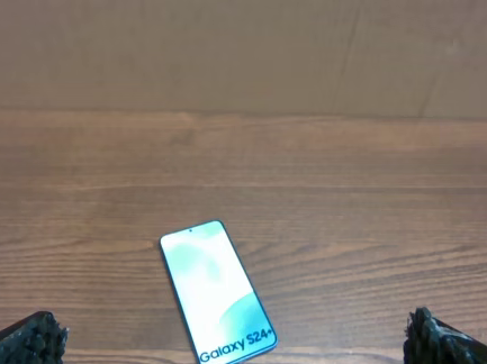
> Distance from the jaw tips to the phone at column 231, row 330 along the approach axis?
Roughly 18.2 centimeters.
> Lateral shift needed to align the end effector with the phone?
Approximately 0.7 centimeters left.
